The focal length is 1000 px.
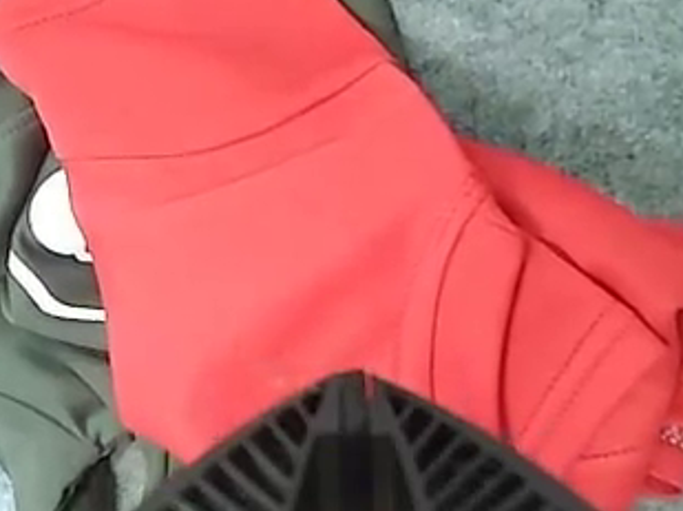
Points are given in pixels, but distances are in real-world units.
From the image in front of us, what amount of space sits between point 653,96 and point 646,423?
97 millimetres

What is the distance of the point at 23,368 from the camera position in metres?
0.302

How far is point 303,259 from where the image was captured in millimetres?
249

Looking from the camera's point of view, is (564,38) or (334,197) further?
(564,38)

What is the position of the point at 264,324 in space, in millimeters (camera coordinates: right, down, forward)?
(-19, 17, 247)

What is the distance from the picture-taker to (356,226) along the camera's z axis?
0.247m

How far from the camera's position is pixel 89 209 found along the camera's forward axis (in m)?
0.285

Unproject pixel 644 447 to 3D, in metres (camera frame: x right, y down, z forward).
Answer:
(0.078, 0.050, 0.253)

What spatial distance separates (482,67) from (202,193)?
0.093 m

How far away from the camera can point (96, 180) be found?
0.285 meters

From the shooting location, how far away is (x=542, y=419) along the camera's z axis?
25.2cm

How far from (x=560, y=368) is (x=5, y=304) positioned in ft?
0.537

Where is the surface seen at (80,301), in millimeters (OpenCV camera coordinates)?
(-75, 13, 298)

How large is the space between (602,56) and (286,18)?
0.308 feet

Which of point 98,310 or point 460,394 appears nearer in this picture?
point 460,394

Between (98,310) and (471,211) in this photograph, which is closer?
(471,211)

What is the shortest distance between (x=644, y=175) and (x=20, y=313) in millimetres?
185

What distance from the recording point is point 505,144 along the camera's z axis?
0.959ft

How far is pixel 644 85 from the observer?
0.285 metres

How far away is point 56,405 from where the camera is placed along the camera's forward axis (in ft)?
0.982
